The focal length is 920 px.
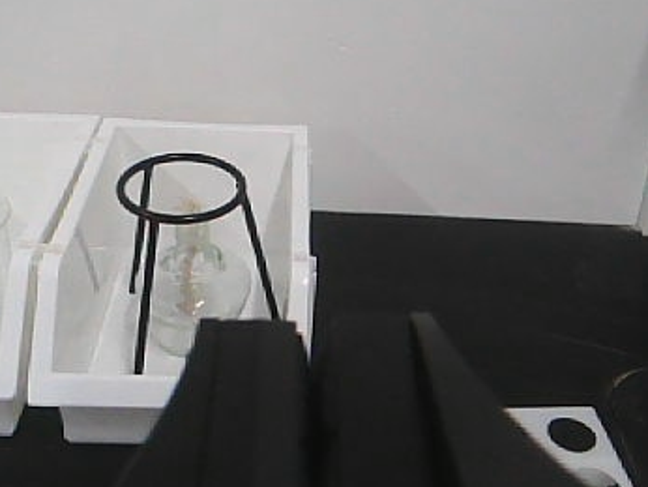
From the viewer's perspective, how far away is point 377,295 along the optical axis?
2.337 ft

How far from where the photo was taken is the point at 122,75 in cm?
73.2

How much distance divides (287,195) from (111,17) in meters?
0.213

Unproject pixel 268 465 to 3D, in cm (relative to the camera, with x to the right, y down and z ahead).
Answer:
(-0.5, 2.0, 8.7)

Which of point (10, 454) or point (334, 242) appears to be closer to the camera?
point (10, 454)

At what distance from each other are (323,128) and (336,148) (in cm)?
2.3

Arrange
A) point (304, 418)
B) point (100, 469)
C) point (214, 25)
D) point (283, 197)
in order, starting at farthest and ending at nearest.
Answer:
1. point (214, 25)
2. point (283, 197)
3. point (100, 469)
4. point (304, 418)

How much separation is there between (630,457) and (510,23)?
0.328m

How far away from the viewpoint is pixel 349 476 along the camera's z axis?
89 mm

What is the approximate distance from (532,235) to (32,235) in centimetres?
42.6

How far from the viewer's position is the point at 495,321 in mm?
692

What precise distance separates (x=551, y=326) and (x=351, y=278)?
154 mm

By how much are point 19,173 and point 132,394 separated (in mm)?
259

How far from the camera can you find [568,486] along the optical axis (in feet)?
0.262

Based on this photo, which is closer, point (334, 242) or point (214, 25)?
point (214, 25)

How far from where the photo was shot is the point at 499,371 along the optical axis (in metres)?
0.647

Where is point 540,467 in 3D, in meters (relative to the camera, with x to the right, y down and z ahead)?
(0.019, 0.019, 0.083)

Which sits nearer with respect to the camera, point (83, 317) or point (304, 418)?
point (304, 418)

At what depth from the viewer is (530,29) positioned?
28.08 inches

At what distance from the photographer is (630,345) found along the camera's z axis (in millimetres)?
678

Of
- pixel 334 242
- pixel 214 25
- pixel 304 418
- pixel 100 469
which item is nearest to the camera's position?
pixel 304 418

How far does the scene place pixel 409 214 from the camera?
0.808m

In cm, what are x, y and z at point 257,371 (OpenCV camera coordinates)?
(-0.7, 1.4, 10.1)
